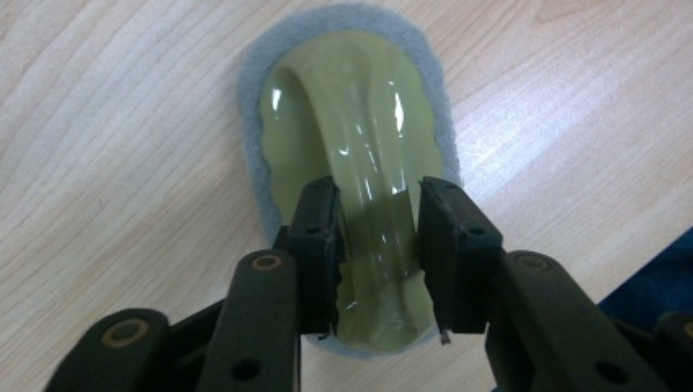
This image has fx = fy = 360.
Pixel column 74, row 116 has a depth from the camera of 14.5 centimeters.
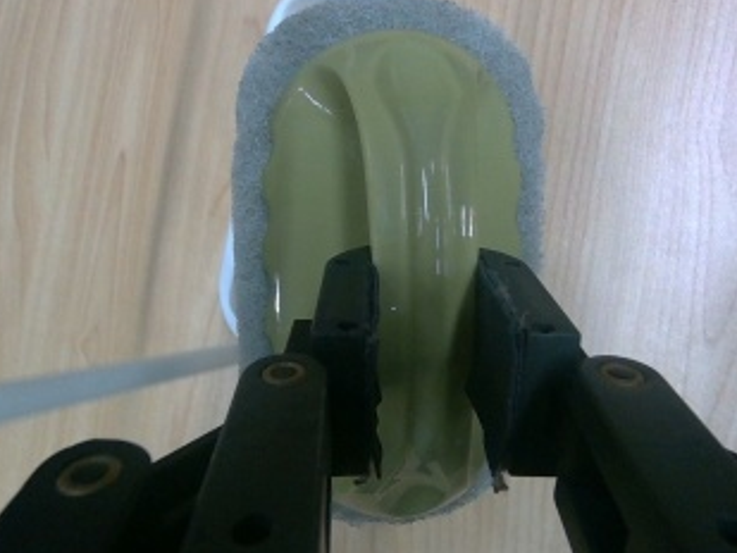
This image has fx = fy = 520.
The wooden table at column 707, row 170 has a depth from the camera of 20.4 centimeters.
